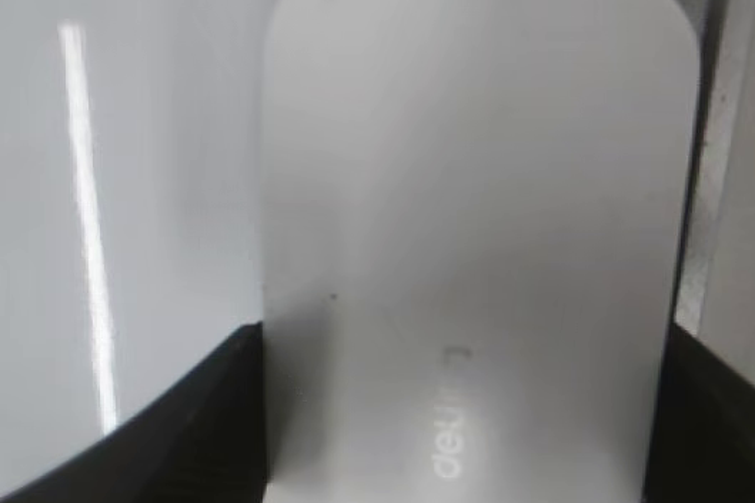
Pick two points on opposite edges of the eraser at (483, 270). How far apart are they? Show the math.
Physical span ≈ 5.8 cm
Endpoints: (264, 270), (672, 270)
Apparent span = 672 - 264 = 408 px
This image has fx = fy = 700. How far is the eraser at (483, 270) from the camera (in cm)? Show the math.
Depth = focal length · physical span / apparent span = 700 · 5.8 / 408 = 10.0 cm
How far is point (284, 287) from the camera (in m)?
0.102
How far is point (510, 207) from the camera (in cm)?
9.7
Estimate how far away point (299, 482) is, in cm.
11.0
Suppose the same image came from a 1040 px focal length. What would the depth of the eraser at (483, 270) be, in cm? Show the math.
Depth = focal length · physical span / apparent span = 1040 · 5.8 / 408 = 14.8 cm
